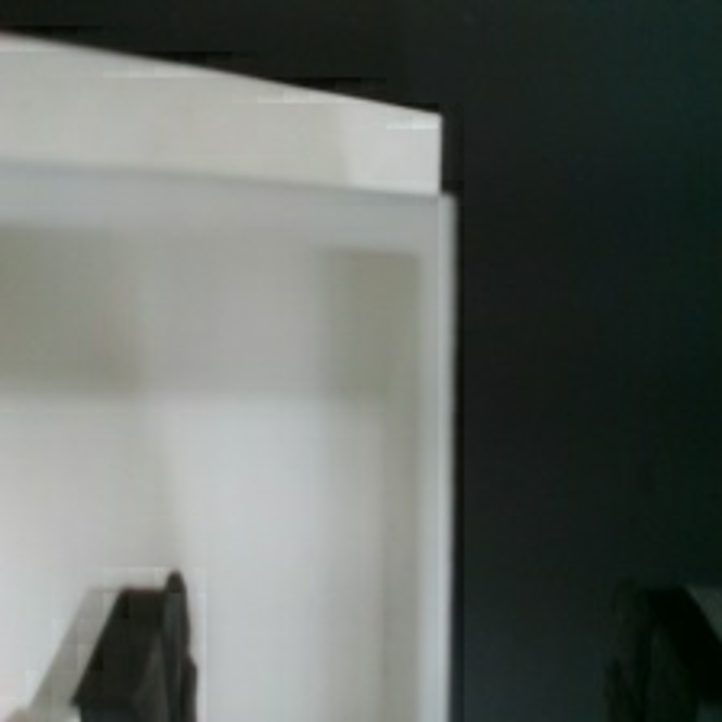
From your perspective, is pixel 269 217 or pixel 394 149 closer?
pixel 394 149

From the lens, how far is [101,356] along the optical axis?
17.2cm

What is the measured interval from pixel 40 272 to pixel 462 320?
0.471ft

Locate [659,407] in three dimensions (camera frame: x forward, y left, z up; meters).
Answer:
(0.201, -0.115, -0.012)

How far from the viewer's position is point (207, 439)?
0.18m

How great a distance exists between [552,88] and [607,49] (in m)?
0.02

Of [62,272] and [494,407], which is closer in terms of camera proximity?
[62,272]

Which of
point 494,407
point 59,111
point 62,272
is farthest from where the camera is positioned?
point 494,407

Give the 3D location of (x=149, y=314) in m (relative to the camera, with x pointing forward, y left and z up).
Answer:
(0.173, 0.073, 0.008)

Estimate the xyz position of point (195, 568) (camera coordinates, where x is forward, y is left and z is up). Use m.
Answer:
(0.181, 0.061, -0.043)

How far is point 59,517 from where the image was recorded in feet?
0.57

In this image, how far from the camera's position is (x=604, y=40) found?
7.42 inches

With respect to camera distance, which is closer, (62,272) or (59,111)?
(59,111)

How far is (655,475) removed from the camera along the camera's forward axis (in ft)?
0.67

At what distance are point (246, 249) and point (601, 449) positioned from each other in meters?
0.14

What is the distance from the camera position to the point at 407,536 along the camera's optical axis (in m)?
0.19

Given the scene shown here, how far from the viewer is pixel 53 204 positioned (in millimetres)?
165

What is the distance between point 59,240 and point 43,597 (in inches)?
2.71

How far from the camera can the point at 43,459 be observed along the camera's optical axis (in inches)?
6.75

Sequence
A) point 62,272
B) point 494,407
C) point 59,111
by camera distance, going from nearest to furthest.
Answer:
point 59,111, point 62,272, point 494,407

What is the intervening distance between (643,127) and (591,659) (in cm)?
11.8

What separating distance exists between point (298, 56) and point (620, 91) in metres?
0.12

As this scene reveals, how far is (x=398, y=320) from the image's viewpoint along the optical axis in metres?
0.18
